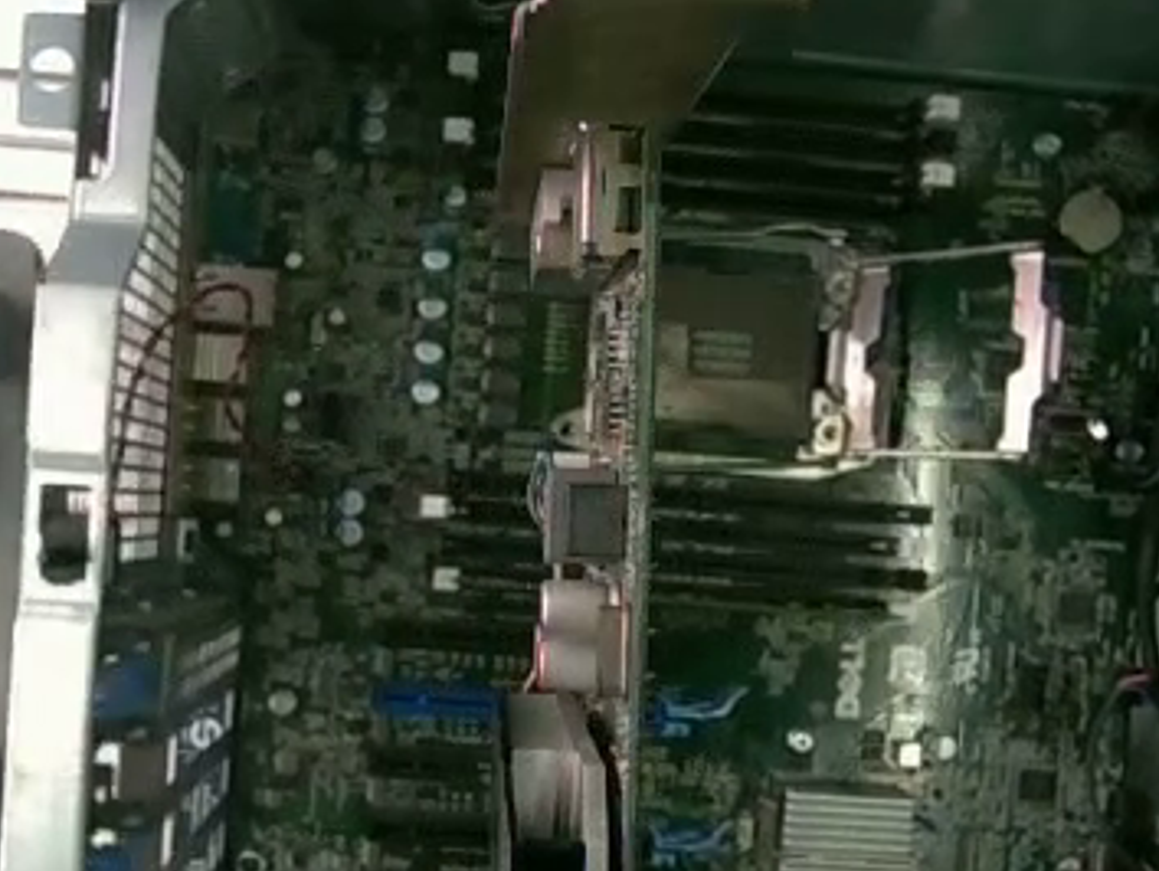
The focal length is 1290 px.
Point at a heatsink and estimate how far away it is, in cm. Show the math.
Pixel: (849, 856)
Edges: (775, 855), (919, 865)
Size in pixels = √((919 - 775)² + (865 - 855)²) = 144 px
True size ≈ 4.6 cm
Distance from the camera = focal length · true size / size in pixels = 1290 · 4.6 / 144 = 41.2 cm
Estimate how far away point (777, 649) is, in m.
0.411
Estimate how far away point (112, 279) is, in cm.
25.5
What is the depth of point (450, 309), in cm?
40.3
